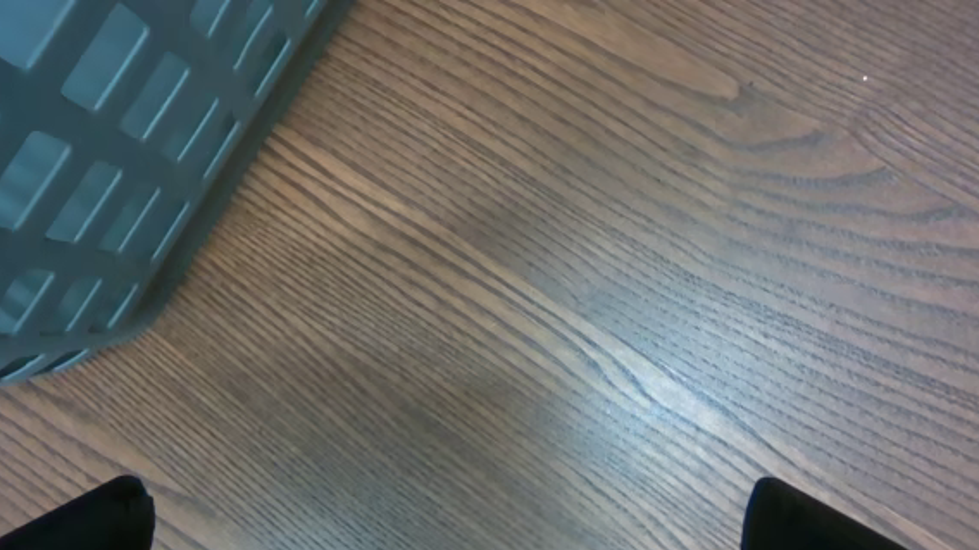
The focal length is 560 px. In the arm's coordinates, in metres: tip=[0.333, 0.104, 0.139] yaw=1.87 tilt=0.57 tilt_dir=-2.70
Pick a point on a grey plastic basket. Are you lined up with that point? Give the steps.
Grey plastic basket: pixel (85, 111)
Going straight down, the gripper lands at: (468, 427)
Error right in the picture: about -0.093 m
Error up in the picture: about 0.087 m
Picture right, in the arm's axes = (cos(yaw), sin(yaw)) = (cos(1.87), sin(1.87)) = (-0.295, 0.956)
Picture up, in the arm's axes = (-sin(yaw), cos(yaw)) = (-0.956, -0.295)
Move = error right * picture right + error up * picture up = -0.093 * (-0.295, 0.956) + 0.087 * (-0.956, -0.295) = (-0.056, -0.115) m
Goal = tip + move = (0.333, 0.104) + (-0.056, -0.115) = (0.277, -0.011) m
Length of the move = sqrt((-0.056)^2 + (-0.115)^2) = 0.128 m
Lined up (within 0.02 m)? 0.128 >= 0.02, so no
